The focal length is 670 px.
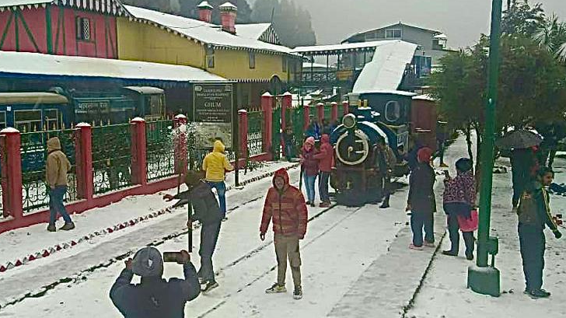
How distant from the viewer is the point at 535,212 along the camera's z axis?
8.61 meters

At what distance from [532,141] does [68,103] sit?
15134 millimetres

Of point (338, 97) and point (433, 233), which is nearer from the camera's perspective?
point (433, 233)

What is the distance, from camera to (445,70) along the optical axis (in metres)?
17.3

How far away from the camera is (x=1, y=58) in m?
20.8

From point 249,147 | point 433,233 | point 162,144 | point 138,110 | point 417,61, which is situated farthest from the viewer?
point 417,61

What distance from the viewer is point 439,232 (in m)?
12.6

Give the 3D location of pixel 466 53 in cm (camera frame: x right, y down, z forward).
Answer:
(465, -269, 1728)

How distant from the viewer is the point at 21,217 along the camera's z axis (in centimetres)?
1158

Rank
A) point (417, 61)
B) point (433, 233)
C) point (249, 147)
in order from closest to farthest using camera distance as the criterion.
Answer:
1. point (433, 233)
2. point (249, 147)
3. point (417, 61)

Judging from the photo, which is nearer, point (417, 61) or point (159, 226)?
point (159, 226)

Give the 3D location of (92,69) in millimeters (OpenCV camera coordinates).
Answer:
(-6867, -3234, 23687)

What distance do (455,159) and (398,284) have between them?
17696 millimetres

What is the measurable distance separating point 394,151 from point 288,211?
939 centimetres

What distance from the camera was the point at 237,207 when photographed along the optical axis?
14437mm

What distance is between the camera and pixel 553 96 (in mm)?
15961

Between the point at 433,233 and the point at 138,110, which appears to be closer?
the point at 433,233

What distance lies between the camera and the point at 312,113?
27.4 m

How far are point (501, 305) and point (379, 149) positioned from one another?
23.6 feet

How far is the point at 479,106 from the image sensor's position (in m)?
16.5

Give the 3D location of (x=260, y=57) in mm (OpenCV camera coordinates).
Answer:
(-1282, -5855, 38305)

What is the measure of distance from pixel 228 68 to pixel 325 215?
22081 mm

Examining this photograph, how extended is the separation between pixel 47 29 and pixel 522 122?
18.1m
